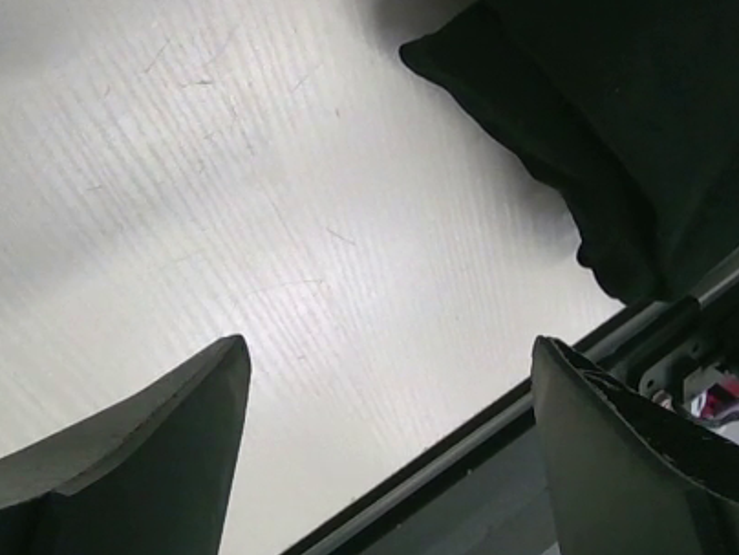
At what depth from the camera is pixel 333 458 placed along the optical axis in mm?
334

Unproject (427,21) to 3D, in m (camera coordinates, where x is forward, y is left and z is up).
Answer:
(0.246, -0.020, 0.088)

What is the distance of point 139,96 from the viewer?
209 millimetres

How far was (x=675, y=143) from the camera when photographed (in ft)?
0.711

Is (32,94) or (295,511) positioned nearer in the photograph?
(32,94)

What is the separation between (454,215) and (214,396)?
0.192 m

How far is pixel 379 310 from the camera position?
0.991 ft

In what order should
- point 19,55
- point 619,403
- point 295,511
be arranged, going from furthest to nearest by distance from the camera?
point 295,511, point 19,55, point 619,403

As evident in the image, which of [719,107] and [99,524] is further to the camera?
[719,107]

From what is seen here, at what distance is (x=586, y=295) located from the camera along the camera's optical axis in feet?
1.235

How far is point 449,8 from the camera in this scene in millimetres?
247

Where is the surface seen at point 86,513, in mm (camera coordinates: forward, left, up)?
(73, 28, -24)

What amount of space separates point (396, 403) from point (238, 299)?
109mm

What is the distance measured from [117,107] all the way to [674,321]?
1.166 feet

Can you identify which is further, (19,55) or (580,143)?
(580,143)

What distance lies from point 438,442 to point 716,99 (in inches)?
8.82

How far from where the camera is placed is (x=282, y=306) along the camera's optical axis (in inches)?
10.81

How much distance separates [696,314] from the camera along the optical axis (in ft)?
1.455

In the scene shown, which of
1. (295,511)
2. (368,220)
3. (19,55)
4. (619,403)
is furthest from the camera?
(295,511)

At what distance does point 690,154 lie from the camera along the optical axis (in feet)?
0.738

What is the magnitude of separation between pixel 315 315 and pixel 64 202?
4.17 inches

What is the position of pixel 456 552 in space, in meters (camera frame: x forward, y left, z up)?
(0.427, -0.052, -0.163)

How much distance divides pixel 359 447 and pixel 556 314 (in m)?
0.123
